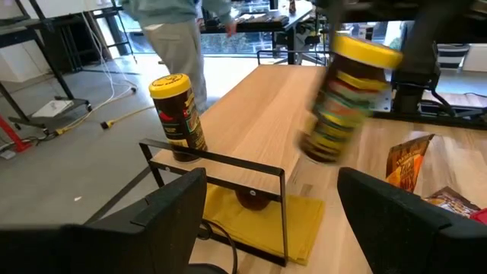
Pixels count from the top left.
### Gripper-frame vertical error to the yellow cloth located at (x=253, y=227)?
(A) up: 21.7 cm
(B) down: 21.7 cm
(B) down: 21.7 cm

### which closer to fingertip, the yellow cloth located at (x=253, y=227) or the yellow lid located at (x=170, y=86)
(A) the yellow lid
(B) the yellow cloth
(A) the yellow lid

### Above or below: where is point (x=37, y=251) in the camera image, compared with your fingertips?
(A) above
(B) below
(B) below

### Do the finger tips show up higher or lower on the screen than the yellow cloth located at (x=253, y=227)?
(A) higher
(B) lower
(A) higher

